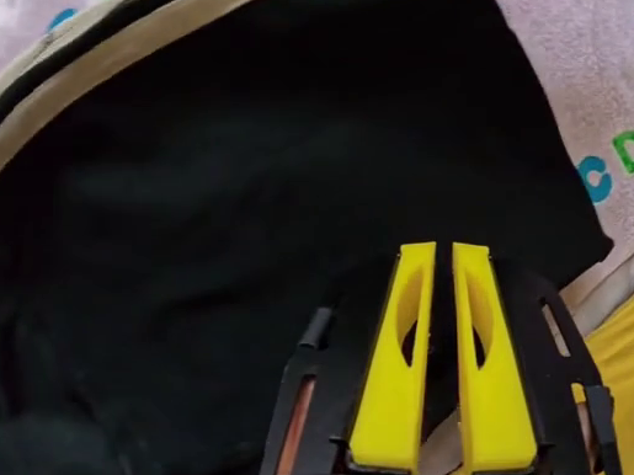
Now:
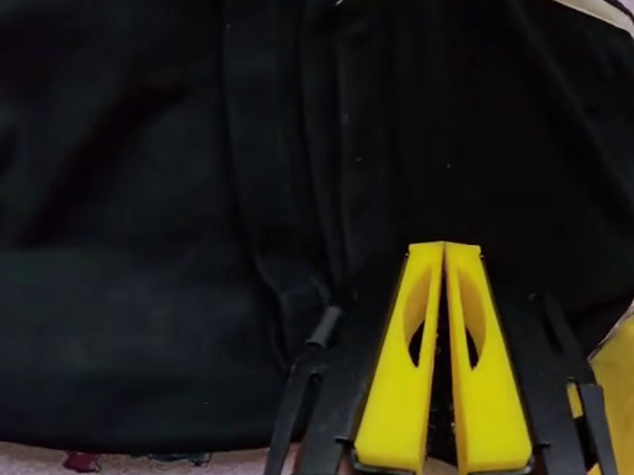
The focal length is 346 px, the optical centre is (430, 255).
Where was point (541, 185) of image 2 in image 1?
[306, 243]
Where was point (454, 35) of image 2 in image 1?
[134, 152]
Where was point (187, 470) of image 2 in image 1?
out of view
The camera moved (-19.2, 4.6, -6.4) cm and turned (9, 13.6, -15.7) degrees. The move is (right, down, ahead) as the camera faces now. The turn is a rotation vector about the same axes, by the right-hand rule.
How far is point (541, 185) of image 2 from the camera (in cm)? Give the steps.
Match in image 1: (306, 243)
Lens distortion: small
With the camera's turn undone = (306, 243) rotated by (-9, -13.6, 15.7) degrees = (205, 249)
Disparity in x = 205 − 541 = -336 px
Pixels from centre = 205 − 430 = -225 px
Depth = (focal length × move right − pixels from centre × move ahead) / disparity = (346 × (-19.2) − (-225) × (-6.4)) / (-336) = (-6643.2 − 1440) / (-336) = -8083.2 / (-336) = 24.1 cm
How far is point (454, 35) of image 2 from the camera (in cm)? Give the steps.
Match in image 1: (134, 152)
Lens distortion: too large to triangulate
Estimated depth ≈ 18.1 cm
